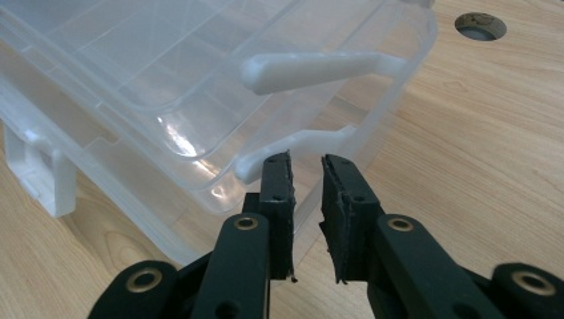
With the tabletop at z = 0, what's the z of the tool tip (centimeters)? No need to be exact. 10 cm
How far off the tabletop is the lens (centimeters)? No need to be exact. 20 cm
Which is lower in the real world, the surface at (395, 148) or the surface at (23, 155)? the surface at (395, 148)
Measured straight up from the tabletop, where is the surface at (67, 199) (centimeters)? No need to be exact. 6 cm
